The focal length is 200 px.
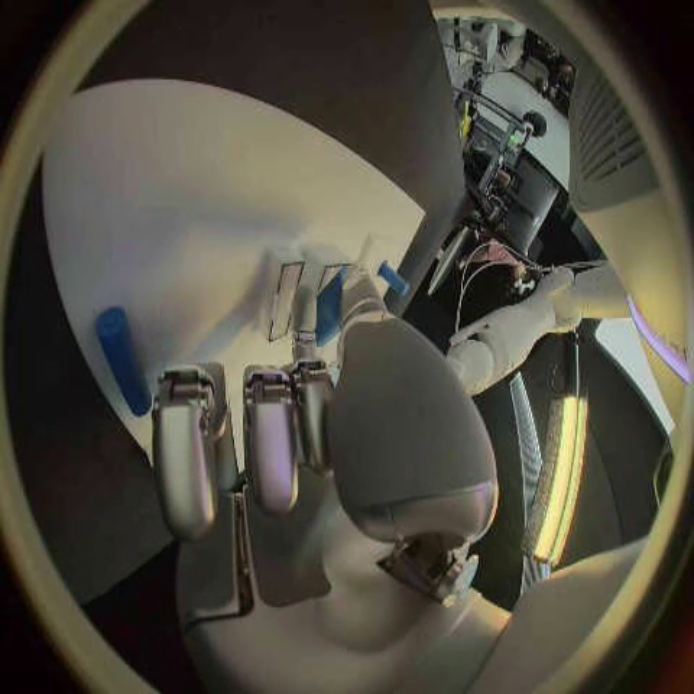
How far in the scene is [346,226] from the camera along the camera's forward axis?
15.5 centimetres

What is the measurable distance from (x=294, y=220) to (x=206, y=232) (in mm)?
56

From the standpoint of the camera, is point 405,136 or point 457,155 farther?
point 457,155

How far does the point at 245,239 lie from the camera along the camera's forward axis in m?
0.092

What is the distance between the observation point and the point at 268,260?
0.376 ft

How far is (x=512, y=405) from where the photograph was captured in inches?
79.11

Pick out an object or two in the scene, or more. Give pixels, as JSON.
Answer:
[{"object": "cylinder", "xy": [122, 360]}]

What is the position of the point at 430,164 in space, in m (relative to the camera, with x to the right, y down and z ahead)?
(0.117, -0.195, 0.202)

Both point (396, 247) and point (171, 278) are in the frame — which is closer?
point (171, 278)

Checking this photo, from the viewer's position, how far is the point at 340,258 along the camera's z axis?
15.4cm

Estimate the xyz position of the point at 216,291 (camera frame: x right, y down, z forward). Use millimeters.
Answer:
(-72, -25, 95)

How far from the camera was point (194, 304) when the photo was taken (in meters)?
0.087

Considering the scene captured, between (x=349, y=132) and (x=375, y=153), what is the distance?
37mm

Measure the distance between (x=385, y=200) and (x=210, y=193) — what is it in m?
0.165

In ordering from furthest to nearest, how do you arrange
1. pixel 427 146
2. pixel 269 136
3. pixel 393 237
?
pixel 393 237, pixel 427 146, pixel 269 136

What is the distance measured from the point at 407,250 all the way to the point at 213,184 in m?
0.322

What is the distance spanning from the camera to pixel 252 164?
0.232ft

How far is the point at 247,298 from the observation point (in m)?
0.118
